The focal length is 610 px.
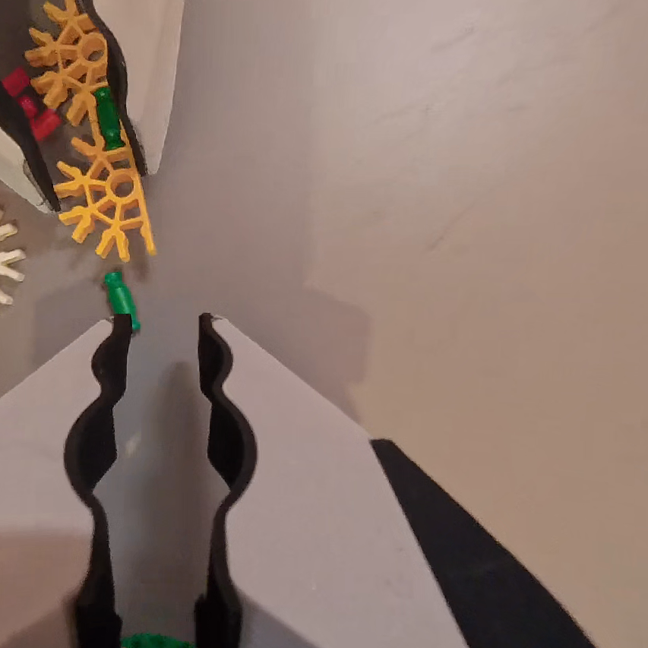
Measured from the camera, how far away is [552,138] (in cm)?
19.3

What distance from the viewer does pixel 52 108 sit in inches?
6.42

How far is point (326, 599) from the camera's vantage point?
0.070 m

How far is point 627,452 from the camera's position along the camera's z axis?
0.194m

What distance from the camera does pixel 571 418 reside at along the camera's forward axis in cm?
19.2

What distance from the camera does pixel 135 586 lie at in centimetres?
16.9

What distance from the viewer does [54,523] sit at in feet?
0.232

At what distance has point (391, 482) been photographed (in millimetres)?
90

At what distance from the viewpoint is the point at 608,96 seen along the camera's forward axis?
195 mm
